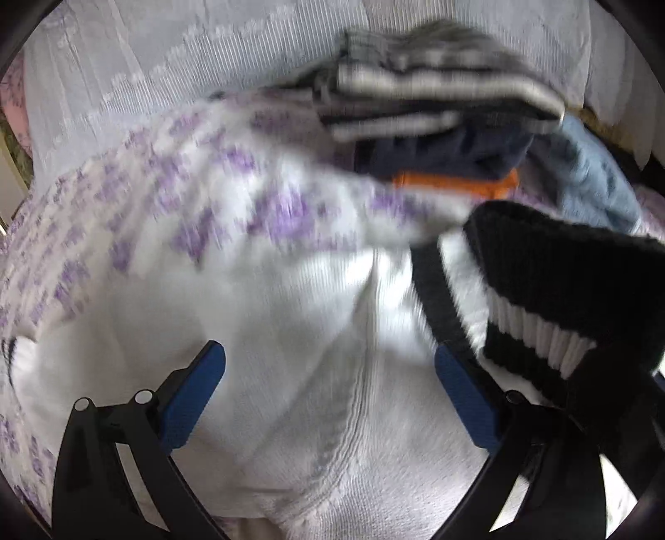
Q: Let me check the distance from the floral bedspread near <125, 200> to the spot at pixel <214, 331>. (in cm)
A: 23.7 cm
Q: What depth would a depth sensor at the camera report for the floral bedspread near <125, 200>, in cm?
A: 22.7 cm
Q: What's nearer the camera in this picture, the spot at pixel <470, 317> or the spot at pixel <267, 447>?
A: The spot at pixel <267, 447>
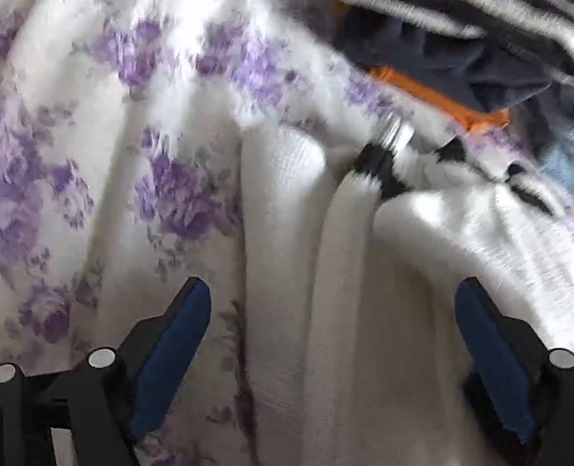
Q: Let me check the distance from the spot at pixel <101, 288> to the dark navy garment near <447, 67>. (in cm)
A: 24.4 cm
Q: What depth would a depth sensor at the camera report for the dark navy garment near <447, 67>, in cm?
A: 22.3 cm
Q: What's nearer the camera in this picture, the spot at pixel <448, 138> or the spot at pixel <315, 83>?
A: The spot at pixel <315, 83>
